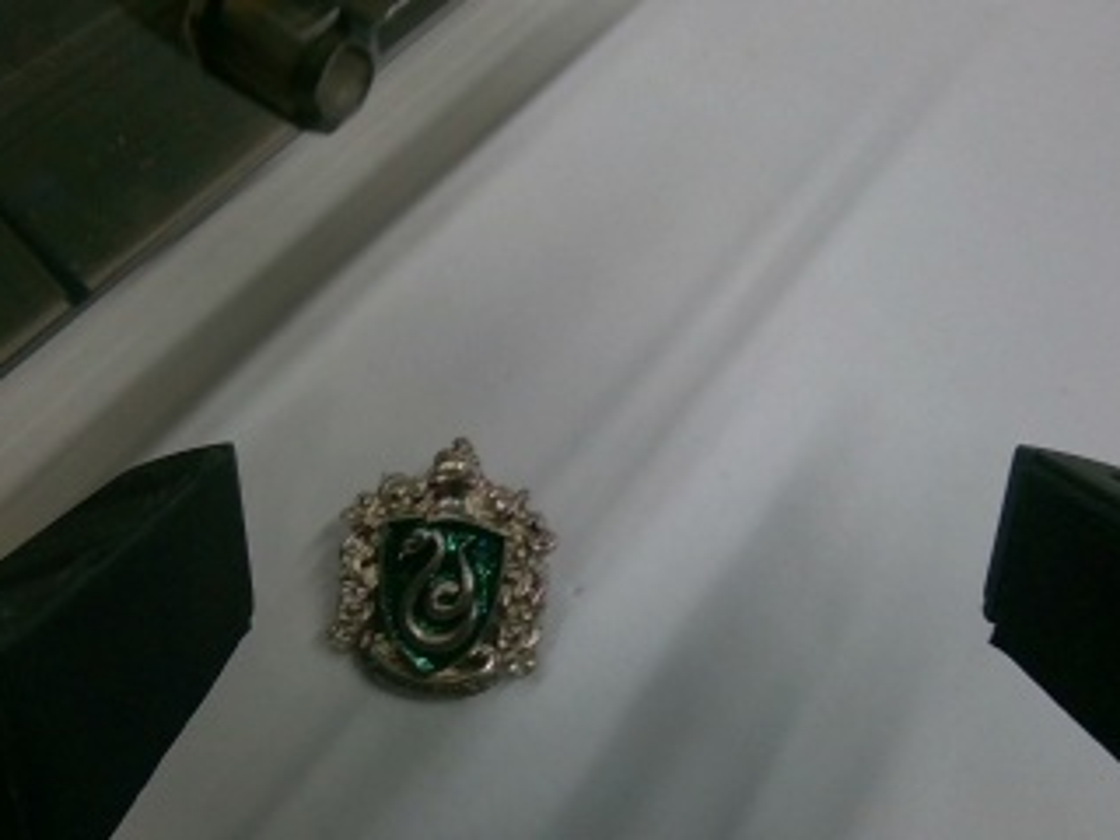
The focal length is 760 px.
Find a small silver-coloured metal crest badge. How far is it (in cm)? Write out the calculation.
Location: (449, 544)
Opposite edges: (426, 692), (462, 439)
Size in pixels = sqrt((462 - 426)**2 + (692 - 439)**2) = 256 px
Real size ~ 4.1 cm
Distance from the camera = focal length * real size / size in pixels = 760 * 4.1 / 256 = 12.2 cm
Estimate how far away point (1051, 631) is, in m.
0.077
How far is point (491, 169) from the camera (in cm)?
16.7
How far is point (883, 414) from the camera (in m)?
0.147
